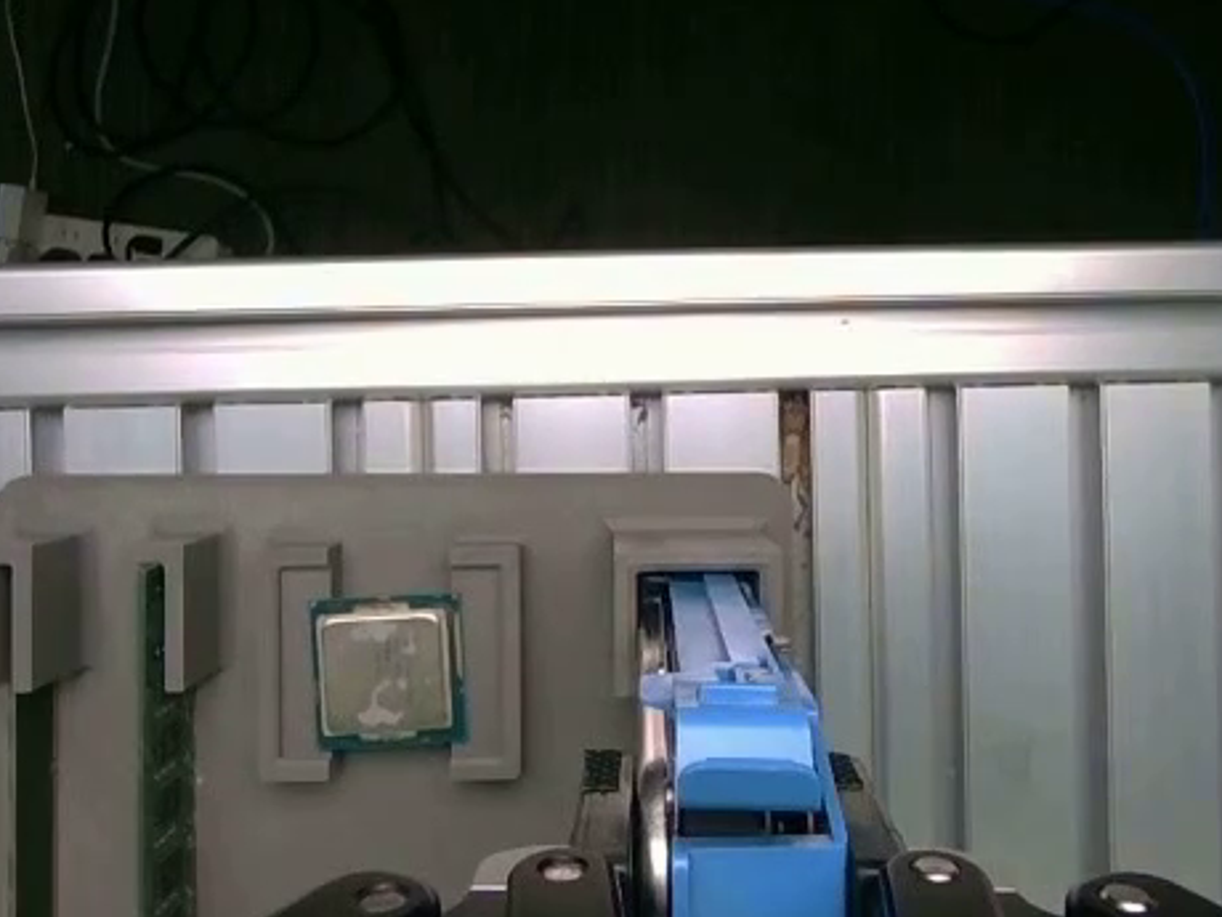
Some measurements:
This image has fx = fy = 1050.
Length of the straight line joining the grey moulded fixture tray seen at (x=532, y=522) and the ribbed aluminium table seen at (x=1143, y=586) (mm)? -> ~168 mm
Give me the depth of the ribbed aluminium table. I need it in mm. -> ~287 mm
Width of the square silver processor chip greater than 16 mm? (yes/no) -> yes
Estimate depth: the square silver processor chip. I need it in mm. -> ~259 mm
